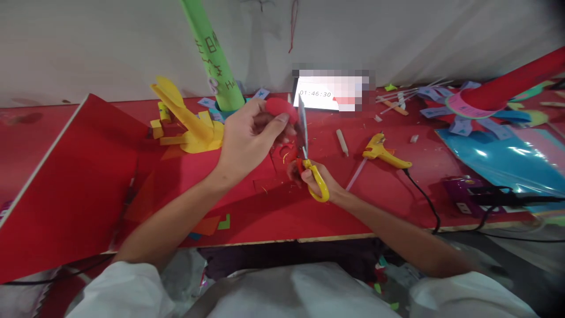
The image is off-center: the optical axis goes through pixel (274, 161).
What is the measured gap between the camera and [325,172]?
0.26m

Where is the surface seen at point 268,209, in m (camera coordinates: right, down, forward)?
(-0.013, 0.143, 0.312)

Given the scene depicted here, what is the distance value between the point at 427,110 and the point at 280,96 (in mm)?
432

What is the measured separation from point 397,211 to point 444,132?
0.36 m

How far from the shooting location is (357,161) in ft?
1.20

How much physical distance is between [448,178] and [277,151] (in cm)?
44.2

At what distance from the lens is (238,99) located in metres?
0.35

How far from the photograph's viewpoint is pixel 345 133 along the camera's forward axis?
405 millimetres

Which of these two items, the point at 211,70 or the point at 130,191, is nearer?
the point at 211,70

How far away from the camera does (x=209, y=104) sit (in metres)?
0.45

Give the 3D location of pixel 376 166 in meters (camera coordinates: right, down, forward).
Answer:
(0.263, 0.019, 0.360)

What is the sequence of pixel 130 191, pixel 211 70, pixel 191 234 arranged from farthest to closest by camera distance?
pixel 130 191 → pixel 191 234 → pixel 211 70

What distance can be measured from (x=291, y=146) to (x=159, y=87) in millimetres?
288

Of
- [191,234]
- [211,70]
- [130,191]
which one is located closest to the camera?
[211,70]

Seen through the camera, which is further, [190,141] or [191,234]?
[190,141]

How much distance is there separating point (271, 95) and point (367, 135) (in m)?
0.34

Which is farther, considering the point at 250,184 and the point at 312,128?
the point at 312,128

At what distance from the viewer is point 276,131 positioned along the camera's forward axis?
17.4 centimetres

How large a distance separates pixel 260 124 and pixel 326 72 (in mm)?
347

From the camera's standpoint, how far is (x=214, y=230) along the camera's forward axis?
296mm

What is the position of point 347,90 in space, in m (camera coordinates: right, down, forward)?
(0.283, -0.359, 0.539)

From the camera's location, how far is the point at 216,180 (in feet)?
0.57

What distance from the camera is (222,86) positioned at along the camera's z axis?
298 mm
